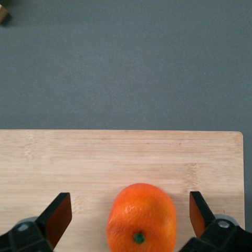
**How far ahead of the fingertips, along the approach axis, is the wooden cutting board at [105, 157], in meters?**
It's 0.064 meters.

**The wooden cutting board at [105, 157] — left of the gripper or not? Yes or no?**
Yes.

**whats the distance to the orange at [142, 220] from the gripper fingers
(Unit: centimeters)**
Distance is 1.5 centimeters.

